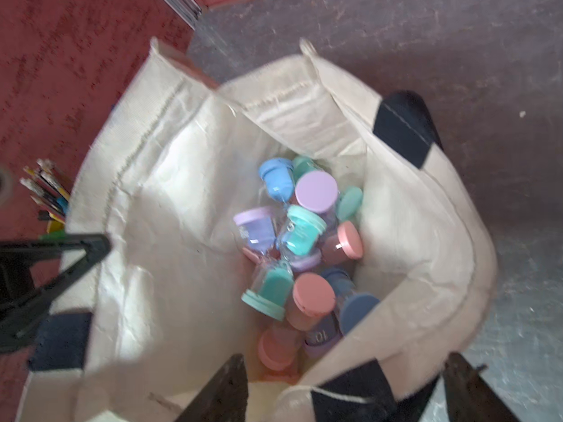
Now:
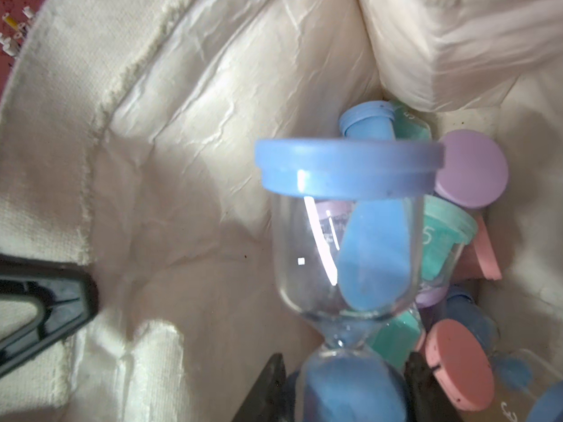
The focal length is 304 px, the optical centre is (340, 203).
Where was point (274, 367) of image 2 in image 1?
on the gripper
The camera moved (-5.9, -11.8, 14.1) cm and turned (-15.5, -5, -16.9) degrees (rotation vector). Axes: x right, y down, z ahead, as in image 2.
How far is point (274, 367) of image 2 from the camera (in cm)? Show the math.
Same point in image 1: it moves with the camera, so can't triangulate
Estimated depth ≈ 8.7 cm
